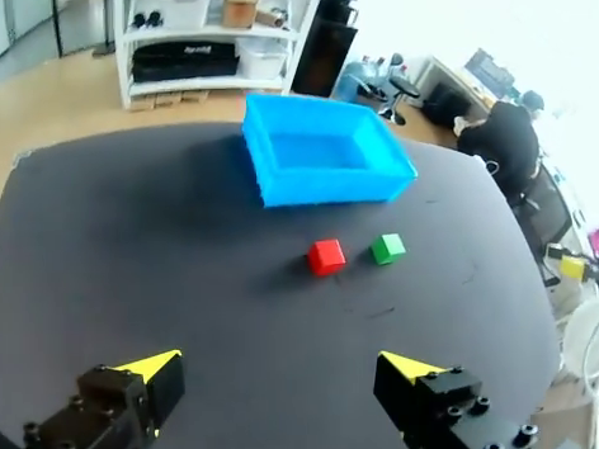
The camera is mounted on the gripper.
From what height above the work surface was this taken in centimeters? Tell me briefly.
The camera is at 26.9 centimetres.
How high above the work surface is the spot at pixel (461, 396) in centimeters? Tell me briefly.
Its height is 21.5 centimetres.
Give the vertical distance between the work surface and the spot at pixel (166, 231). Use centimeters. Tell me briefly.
It's 0.0 centimetres up.
